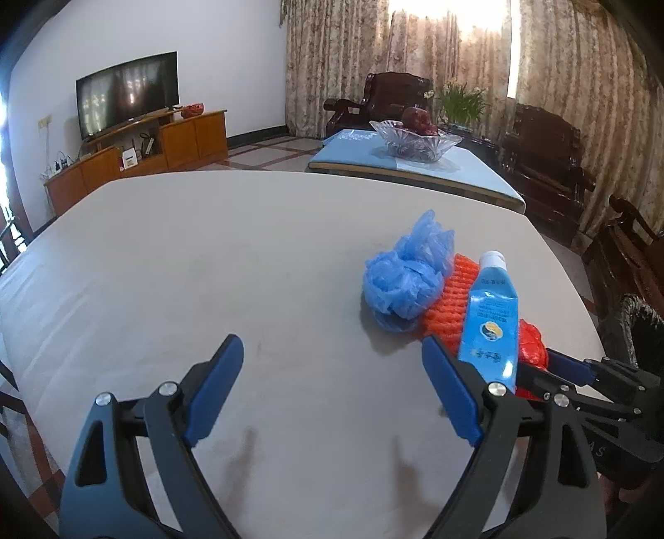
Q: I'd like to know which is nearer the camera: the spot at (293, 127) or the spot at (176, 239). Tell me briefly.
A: I'd say the spot at (176, 239).
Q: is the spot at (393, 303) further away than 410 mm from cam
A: nope
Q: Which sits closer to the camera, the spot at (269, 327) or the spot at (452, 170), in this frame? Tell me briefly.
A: That would be the spot at (269, 327).
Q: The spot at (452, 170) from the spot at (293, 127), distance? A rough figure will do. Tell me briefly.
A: About 3577 mm apart.
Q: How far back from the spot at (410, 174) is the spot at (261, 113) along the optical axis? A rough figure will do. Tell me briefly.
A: Around 2480 mm deeper.
